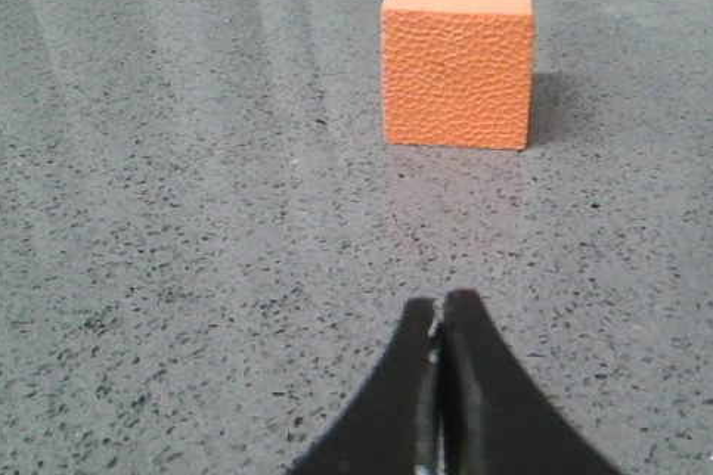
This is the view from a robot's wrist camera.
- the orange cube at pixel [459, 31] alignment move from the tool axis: 3 mm to the right, 16 mm up
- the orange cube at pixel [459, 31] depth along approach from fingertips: 177 mm
